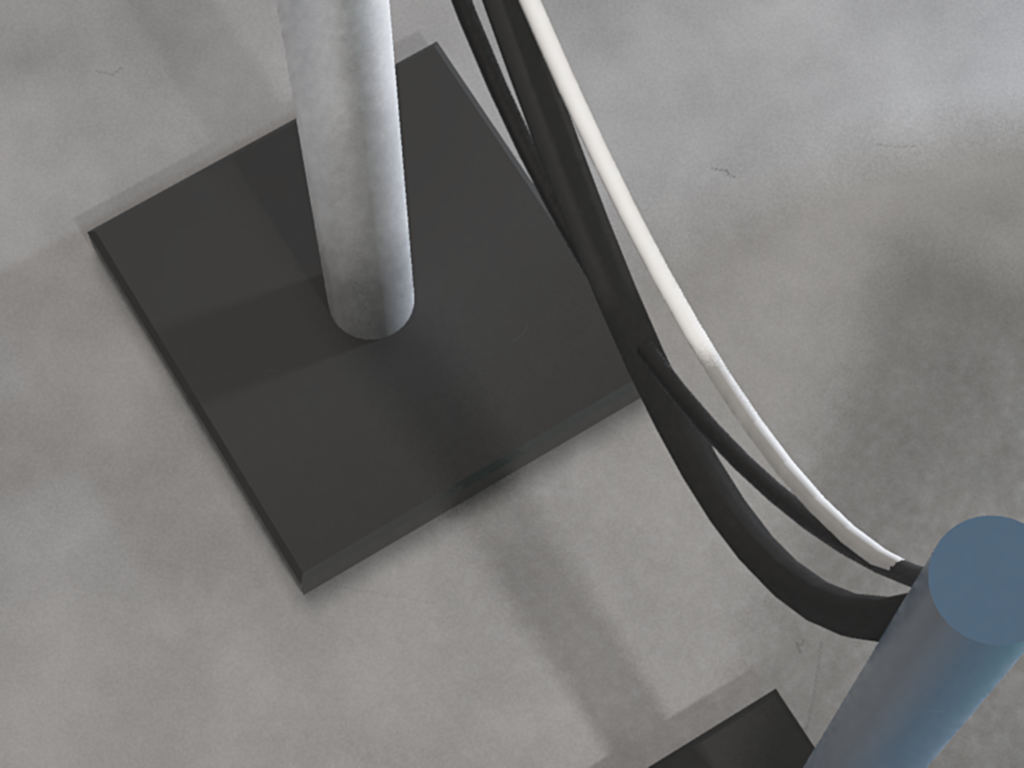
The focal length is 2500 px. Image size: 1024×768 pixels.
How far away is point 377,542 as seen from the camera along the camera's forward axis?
2.239 ft

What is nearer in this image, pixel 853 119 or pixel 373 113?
pixel 373 113

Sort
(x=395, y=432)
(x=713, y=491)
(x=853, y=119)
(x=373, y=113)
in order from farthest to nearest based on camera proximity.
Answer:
(x=853, y=119) → (x=395, y=432) → (x=373, y=113) → (x=713, y=491)

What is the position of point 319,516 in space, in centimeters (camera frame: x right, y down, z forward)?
(-5.2, 3.6, 68.0)

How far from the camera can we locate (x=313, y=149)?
587mm

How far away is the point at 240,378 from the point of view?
69.4 cm

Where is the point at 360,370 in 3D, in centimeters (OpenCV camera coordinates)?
(-4.2, -0.4, 69.5)

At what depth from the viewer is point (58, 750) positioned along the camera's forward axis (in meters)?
0.673

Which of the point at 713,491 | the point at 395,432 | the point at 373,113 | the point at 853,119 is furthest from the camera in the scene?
the point at 853,119

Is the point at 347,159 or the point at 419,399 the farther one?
the point at 419,399

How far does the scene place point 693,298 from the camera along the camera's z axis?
0.719 metres

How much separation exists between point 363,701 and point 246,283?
0.122m

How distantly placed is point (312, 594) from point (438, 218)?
0.370ft

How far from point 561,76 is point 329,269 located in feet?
0.861

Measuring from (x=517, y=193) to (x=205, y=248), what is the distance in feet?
0.295

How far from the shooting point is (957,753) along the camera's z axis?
0.674 meters

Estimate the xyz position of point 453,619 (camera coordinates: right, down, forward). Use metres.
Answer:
(-0.016, 0.065, 0.686)

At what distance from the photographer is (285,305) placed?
70.1 centimetres

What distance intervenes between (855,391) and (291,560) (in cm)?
16.7

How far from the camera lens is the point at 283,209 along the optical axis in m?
0.711

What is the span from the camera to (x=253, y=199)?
71.2 centimetres

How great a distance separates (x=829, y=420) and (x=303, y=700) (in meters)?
0.167
